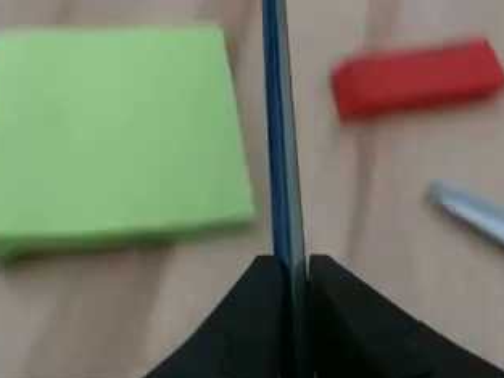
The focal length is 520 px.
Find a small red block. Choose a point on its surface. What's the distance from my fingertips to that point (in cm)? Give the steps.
Where the fingertips would meet: at (288, 278), depth ≈ 10.9 cm
Small red block: at (446, 74), depth ≈ 15.4 cm
Ahead = object depth − fingertip depth = 15.4 − 10.9 = 4.5 cm
Right of the fingertips ≈ 5.1 cm
Down from the fingertips ≈ -5.2 cm
Distance = √(ahead² + right² + down²) = √(4.5² + 5.1² + (-5.2)²) = 8.6 cm
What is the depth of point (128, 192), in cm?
13.7
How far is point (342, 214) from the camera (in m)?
0.14
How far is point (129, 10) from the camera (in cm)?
19.3
